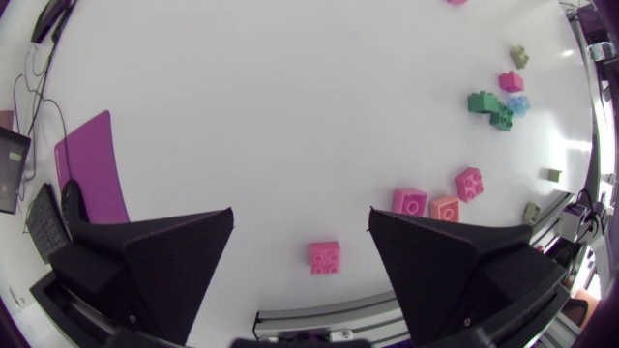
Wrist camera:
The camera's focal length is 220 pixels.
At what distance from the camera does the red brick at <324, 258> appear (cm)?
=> 20.4 cm, roughly.
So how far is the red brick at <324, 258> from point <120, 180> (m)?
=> ~0.289 m
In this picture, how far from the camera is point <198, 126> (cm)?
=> Maybe 22.3 cm.
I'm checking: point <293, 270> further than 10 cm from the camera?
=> Yes.
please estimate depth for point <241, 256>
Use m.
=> Roughly 0.234 m.
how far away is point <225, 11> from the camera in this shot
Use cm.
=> I'd estimate 21.0 cm.
